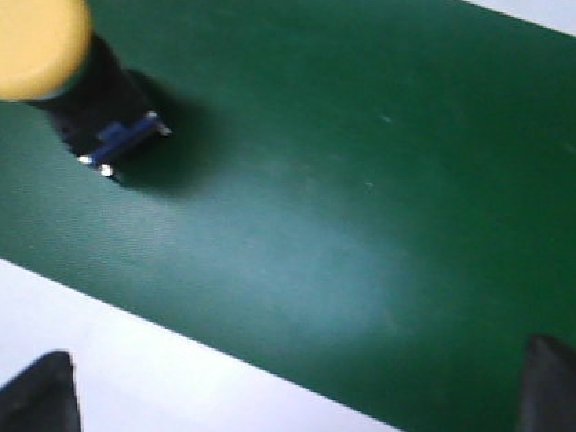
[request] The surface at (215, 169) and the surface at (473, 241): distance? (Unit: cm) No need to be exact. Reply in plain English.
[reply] 9 cm
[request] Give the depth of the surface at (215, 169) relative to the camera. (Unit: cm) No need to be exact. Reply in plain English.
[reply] I'd estimate 23 cm.
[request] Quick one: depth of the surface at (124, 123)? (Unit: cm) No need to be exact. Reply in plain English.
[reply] Approximately 21 cm.
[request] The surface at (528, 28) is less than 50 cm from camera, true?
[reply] Yep.
